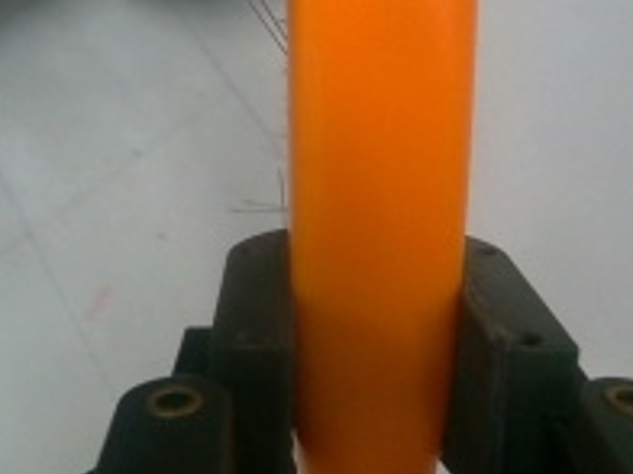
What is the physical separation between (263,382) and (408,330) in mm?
21

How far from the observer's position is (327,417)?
9.0 cm

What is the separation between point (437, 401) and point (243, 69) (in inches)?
7.49

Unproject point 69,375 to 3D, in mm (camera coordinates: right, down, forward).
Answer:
(-83, 46, 231)

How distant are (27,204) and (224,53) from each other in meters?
0.09

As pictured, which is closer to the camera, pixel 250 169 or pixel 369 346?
pixel 369 346

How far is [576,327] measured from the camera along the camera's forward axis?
202 millimetres

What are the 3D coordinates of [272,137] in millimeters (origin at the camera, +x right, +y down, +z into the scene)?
(-15, -35, 245)

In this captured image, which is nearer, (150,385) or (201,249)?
(150,385)

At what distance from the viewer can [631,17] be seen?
231 millimetres

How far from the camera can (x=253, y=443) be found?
7.7 cm

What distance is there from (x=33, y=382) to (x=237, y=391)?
7.20 inches

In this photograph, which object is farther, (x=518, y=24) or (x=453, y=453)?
(x=518, y=24)

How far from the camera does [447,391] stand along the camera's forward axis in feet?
0.30

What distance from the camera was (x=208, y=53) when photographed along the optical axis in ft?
0.86

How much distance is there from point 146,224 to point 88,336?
1.70 inches

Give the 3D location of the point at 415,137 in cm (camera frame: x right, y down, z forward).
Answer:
(1.1, -1.2, 8.2)

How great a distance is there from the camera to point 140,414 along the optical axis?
0.225ft

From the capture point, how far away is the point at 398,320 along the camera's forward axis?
3.41 inches

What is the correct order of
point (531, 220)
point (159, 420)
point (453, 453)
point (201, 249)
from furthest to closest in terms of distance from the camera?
point (201, 249)
point (531, 220)
point (453, 453)
point (159, 420)

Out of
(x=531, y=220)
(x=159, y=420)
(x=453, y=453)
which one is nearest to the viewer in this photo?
(x=159, y=420)

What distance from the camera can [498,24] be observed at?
241 millimetres

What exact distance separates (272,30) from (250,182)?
6.1 centimetres
